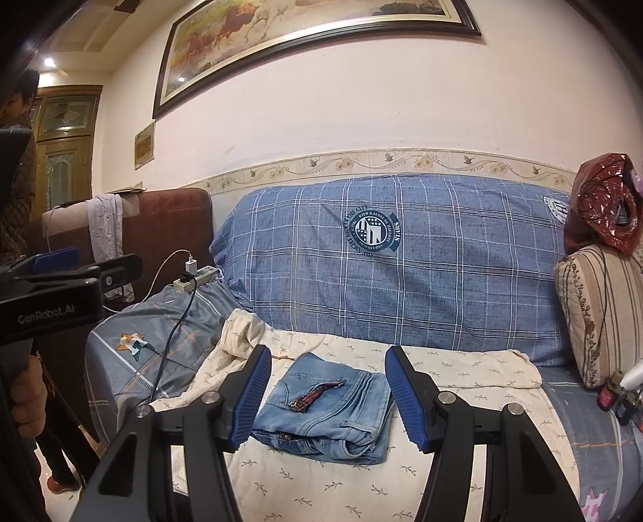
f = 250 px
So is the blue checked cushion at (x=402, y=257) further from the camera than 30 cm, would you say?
Yep

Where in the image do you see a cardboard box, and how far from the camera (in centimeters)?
I'd need a view that shows the cardboard box, and this one doesn't.

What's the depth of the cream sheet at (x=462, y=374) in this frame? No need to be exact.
45 cm

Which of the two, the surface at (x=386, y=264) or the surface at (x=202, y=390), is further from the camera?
The surface at (x=386, y=264)

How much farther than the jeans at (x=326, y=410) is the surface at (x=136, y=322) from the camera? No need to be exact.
16 cm

